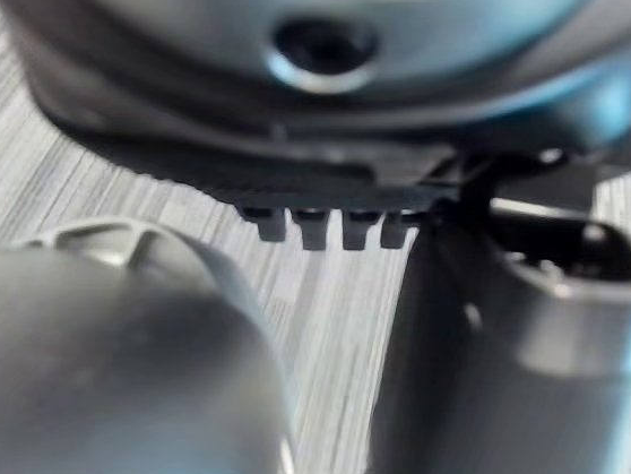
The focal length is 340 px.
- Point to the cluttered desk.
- I don't see a cluttered desk.
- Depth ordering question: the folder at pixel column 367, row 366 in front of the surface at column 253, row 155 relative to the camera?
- The camera can't see the folder from here.
- Locate the grey striped carpet floor and estimate the distance from the camera (centimetres).
- column 342, row 313, 63.5 centimetres
